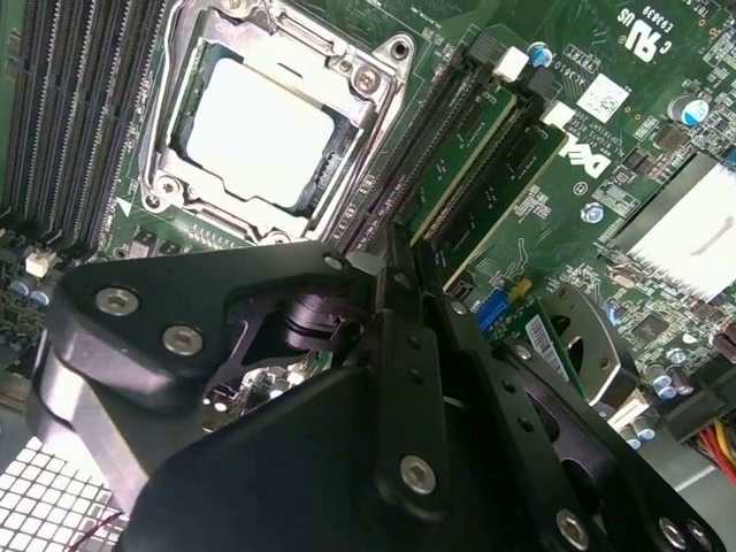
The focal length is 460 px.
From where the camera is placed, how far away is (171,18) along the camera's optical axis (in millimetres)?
142

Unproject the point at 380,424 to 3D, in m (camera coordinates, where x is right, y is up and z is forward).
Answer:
(0.002, -0.024, 0.070)

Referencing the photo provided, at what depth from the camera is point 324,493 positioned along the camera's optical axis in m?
0.06

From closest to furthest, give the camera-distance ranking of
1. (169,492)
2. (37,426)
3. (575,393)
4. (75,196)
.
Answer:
1. (169,492)
2. (37,426)
3. (575,393)
4. (75,196)

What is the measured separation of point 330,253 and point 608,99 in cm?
10.9

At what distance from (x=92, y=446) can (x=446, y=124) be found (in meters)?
0.14

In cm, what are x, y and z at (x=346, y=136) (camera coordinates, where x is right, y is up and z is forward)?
(-0.7, 4.7, 15.7)

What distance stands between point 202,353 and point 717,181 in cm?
16.9

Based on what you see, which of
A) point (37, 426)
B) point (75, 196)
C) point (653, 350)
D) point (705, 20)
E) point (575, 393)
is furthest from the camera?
point (653, 350)

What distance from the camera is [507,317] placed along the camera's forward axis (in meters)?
0.18

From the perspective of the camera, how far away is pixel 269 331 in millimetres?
109

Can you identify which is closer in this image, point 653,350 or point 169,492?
point 169,492

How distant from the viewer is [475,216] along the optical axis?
15.8cm

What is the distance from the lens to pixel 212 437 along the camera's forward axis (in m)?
0.07

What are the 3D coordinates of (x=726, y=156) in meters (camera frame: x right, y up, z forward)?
(0.126, 0.040, 0.157)

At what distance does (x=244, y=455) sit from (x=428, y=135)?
0.13 metres

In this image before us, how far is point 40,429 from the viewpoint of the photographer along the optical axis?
0.266ft

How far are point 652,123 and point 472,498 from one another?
14.5 centimetres

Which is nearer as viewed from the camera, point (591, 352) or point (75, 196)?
point (591, 352)

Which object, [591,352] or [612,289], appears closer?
[591,352]

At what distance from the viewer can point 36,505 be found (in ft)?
0.60

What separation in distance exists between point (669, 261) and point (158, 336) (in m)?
0.18

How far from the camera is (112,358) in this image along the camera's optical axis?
6.8 cm
